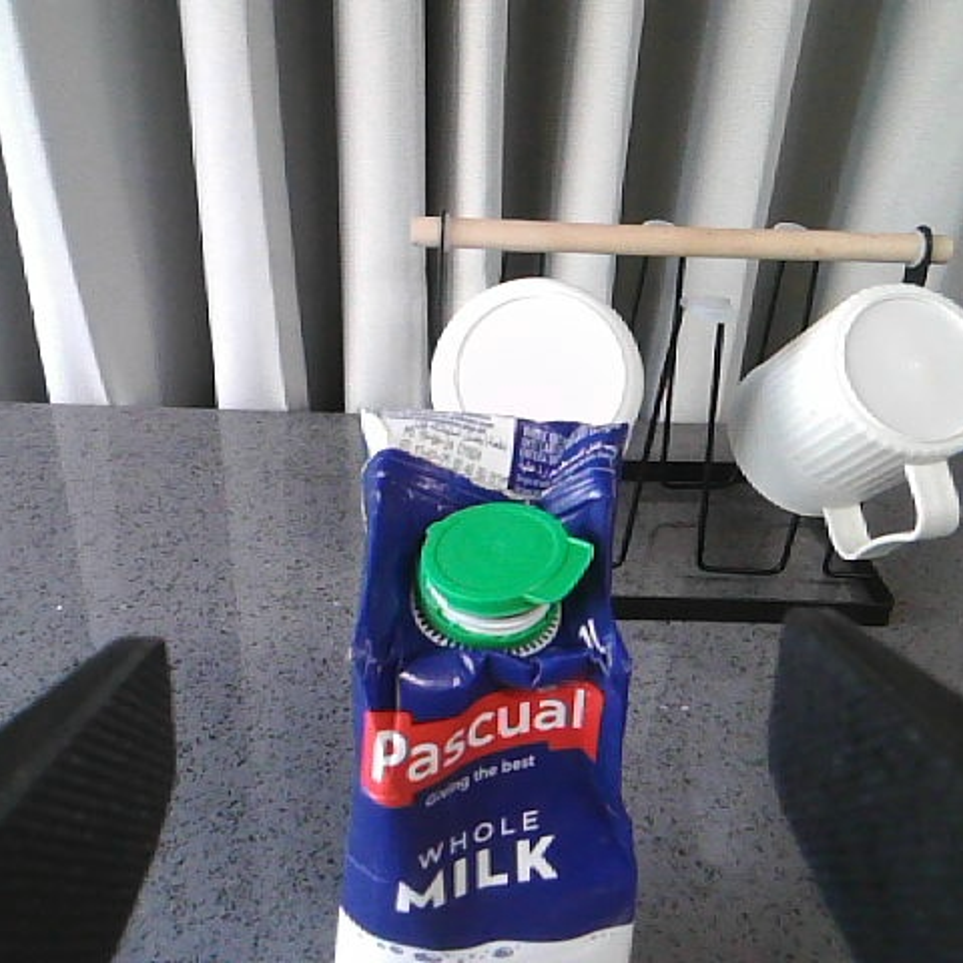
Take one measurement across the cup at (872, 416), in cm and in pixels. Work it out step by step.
True size ≈ 9.6 cm
Edges: (807, 331), (956, 525)
Apparent size = √((956 - 807)² + (525 - 331)²) = 245 px
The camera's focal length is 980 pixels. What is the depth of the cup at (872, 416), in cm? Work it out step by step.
Distance = focal length · true size / apparent size = 980 · 9.6 / 245 = 38.4 cm
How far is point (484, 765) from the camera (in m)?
0.201
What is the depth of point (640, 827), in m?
0.372
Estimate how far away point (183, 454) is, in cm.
58.9
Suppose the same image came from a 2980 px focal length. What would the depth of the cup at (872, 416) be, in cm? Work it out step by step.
Distance = focal length · true size / apparent size = 2980 · 9.6 / 245 = 116.8 cm
